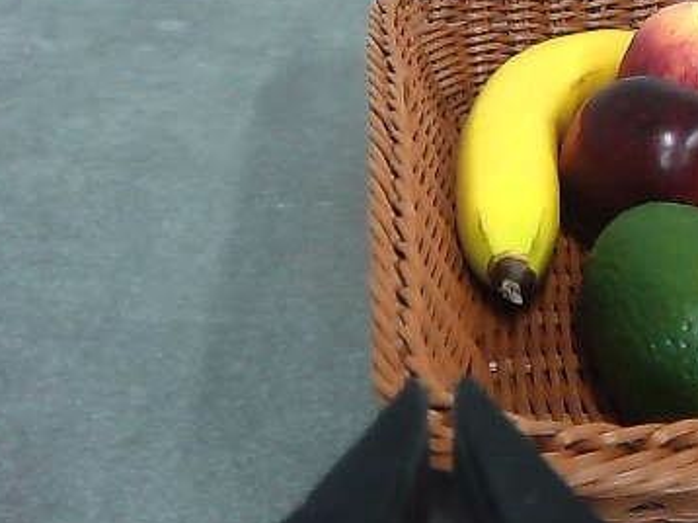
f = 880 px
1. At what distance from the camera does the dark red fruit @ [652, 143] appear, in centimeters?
Roughly 28.4 cm.
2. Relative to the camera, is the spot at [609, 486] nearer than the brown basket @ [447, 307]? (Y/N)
Y.
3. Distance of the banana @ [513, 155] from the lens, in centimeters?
Roughly 30.6 cm.
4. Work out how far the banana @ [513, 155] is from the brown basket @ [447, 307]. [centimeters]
Roughly 7.3 cm.
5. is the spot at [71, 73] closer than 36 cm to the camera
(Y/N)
N.
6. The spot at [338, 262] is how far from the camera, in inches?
Roughly 13.4 in.
